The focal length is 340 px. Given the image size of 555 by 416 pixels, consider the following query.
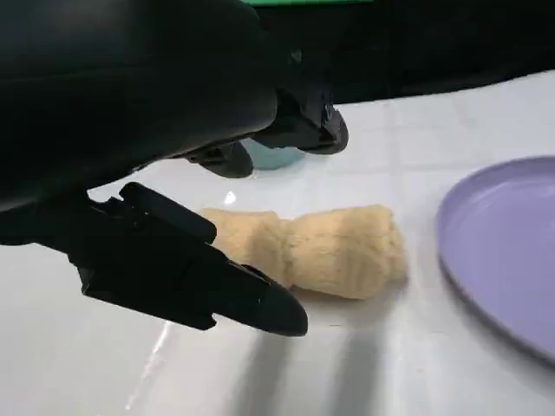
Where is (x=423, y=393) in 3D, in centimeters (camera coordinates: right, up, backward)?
(8.0, -10.5, -19.2)

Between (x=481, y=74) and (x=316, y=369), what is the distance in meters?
0.723

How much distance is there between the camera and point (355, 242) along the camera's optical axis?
0.230 m

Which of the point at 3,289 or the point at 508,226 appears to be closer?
the point at 508,226

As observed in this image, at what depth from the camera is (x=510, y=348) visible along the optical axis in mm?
200

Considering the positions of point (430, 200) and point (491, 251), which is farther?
point (430, 200)

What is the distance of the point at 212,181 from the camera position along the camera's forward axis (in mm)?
426

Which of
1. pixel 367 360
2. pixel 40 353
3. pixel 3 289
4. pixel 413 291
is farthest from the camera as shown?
pixel 3 289

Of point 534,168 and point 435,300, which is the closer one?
point 435,300

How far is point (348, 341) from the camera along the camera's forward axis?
0.227 metres

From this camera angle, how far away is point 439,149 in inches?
14.67

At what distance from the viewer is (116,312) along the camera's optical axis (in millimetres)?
292

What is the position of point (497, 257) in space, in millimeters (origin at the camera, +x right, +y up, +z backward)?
(155, -35, -244)

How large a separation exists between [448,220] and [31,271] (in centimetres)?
41.9

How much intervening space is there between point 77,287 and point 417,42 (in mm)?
722

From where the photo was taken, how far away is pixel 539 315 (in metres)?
0.207

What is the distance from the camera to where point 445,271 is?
0.251 metres

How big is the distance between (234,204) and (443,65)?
58.4 centimetres

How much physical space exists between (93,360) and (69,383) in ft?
0.065

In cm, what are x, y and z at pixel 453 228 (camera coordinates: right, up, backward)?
(13.5, -1.5, -26.9)

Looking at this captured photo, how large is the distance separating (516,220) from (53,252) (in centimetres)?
46.2

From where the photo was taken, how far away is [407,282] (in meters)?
0.251

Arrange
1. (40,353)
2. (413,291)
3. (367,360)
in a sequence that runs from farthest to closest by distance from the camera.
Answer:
(40,353) > (413,291) > (367,360)
